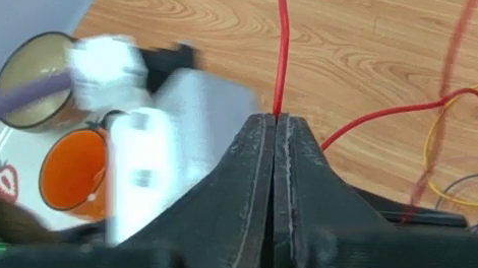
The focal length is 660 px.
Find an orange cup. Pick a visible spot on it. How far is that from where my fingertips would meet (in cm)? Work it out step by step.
Where the fingertips would meet: at (270, 128), depth ≈ 14.9 cm
Orange cup: at (75, 171), depth ≈ 70.2 cm
Ahead = object depth - fingertip depth = 70.2 - 14.9 = 55.3 cm
Right of the fingertips ≈ -21.1 cm
Down from the fingertips ≈ 10.9 cm
Distance = √(ahead² + right² + down²) = √(55.3² + (-21.1)² + 10.9²) = 60.2 cm
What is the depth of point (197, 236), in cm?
8.0
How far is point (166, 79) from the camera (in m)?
0.20
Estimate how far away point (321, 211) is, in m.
0.09
